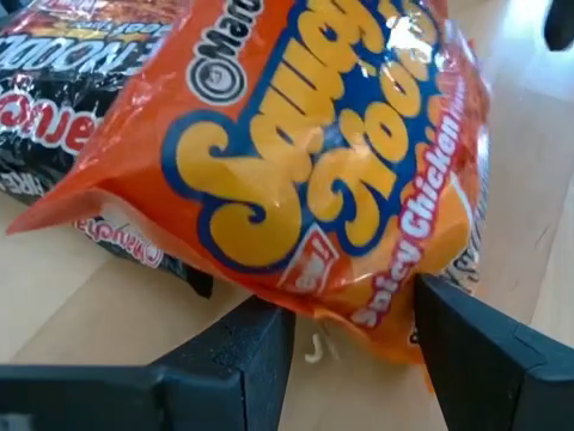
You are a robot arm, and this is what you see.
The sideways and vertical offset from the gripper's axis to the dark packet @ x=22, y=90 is 112 mm to the left and 52 mm up.
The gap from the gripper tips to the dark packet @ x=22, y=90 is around 131 mm.
